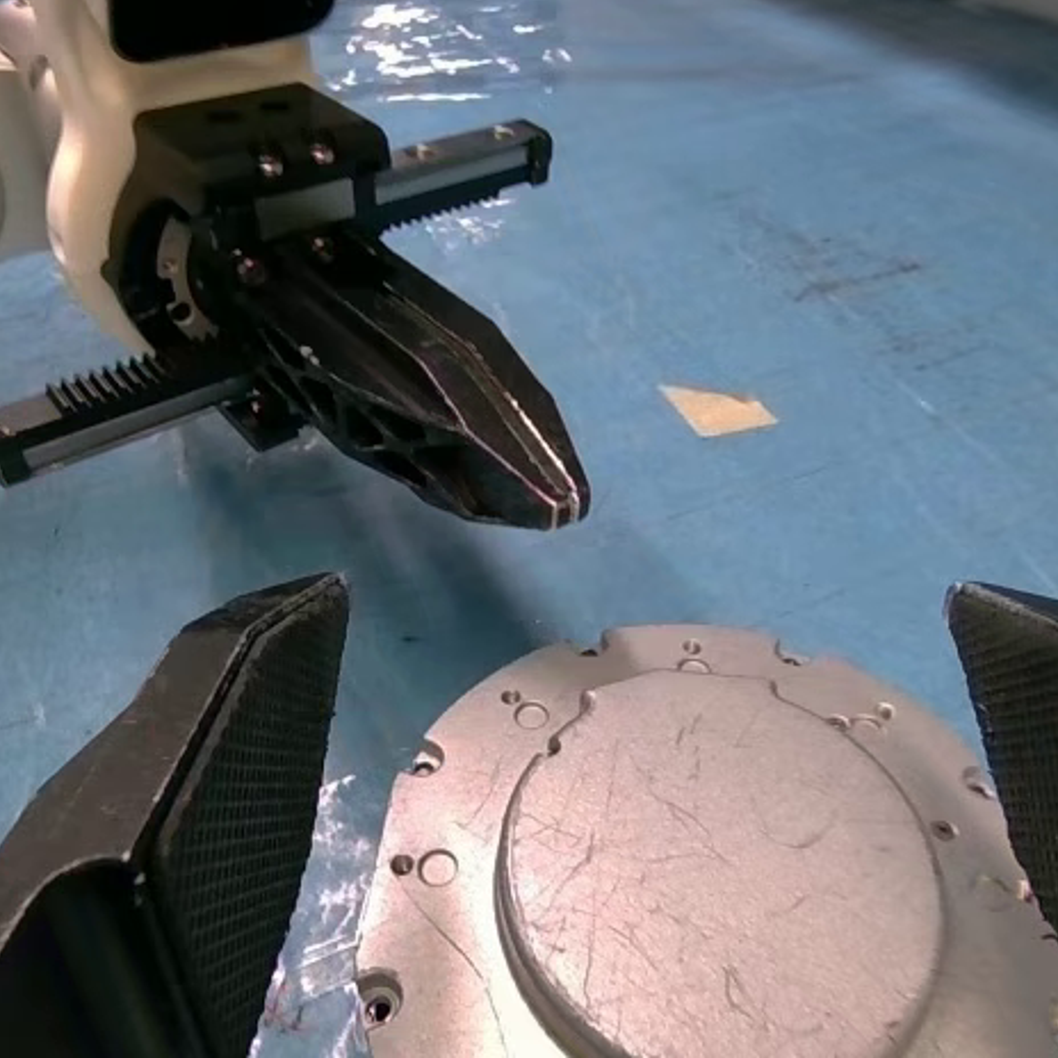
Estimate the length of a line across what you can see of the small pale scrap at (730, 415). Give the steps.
True size ≈ 3.0 cm
Opposite edges: (676, 410), (776, 420)
Size in pixels = √((776 - 676)² + (420 - 410)²) = 100 px
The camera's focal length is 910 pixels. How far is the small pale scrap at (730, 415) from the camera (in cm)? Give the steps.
Distance = focal length · true size / size in pixels = 910 · 3.0 / 100 = 27.3 cm
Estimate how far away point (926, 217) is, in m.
0.377
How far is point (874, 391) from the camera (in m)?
0.281
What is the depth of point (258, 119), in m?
0.156
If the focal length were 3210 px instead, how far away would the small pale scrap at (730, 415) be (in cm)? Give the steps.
Distance = focal length · true size / size in pixels = 3210 · 3.0 / 100 = 96.3 cm
